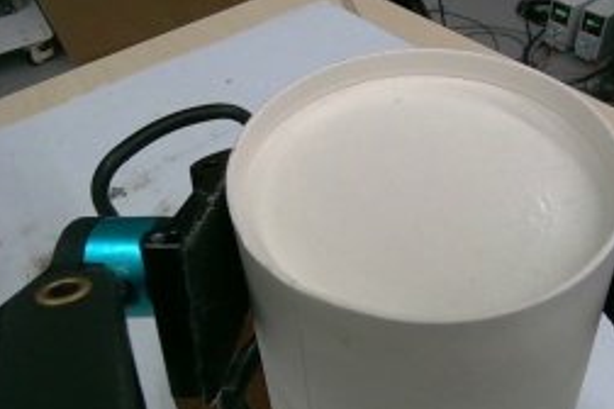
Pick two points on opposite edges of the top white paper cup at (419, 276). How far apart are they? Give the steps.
Real span ≈ 5.4 cm
Opposite edges: (247, 276), (610, 276)
Apparent span = 610 - 247 = 363 px
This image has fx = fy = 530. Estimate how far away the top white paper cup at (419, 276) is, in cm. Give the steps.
Distance from the camera = focal length · real span / apparent span = 530 · 5.4 / 363 = 7.9 cm
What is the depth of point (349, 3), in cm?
58.5
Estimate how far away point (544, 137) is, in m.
0.096
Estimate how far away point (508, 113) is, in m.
0.101
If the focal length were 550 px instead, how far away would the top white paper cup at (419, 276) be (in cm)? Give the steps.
Distance from the camera = focal length · real span / apparent span = 550 · 5.4 / 363 = 8.2 cm
